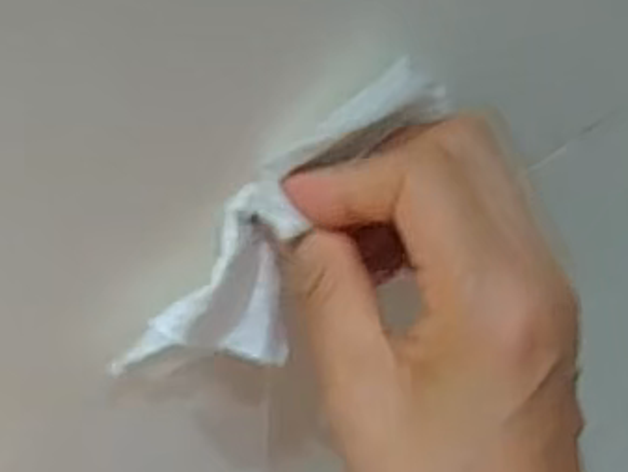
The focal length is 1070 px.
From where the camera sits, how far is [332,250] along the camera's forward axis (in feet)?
0.946

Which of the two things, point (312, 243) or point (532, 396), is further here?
point (312, 243)

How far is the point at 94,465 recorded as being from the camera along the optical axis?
1.120ft

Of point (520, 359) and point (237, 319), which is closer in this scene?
point (520, 359)

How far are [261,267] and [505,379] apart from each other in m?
0.085

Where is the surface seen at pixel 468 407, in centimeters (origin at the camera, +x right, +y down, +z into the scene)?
(3.7, 4.1, 25.4)

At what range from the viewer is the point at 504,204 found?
10.76 inches

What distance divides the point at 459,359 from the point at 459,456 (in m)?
0.023

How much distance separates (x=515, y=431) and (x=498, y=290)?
3.5 cm

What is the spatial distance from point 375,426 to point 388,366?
15mm

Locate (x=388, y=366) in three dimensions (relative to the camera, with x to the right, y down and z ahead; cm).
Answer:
(1.9, 3.3, 27.4)

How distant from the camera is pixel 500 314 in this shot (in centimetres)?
24.9

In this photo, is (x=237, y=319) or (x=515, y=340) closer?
(x=515, y=340)

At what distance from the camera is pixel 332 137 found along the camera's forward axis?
0.276 metres

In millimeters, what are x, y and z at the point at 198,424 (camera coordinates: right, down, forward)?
(-37, 61, 356)

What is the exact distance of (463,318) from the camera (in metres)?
0.253

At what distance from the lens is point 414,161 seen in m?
0.264

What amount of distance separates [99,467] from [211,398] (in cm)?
3.9

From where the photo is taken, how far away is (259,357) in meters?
0.309

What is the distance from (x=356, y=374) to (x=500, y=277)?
4.7 cm

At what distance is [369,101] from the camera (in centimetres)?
27.3
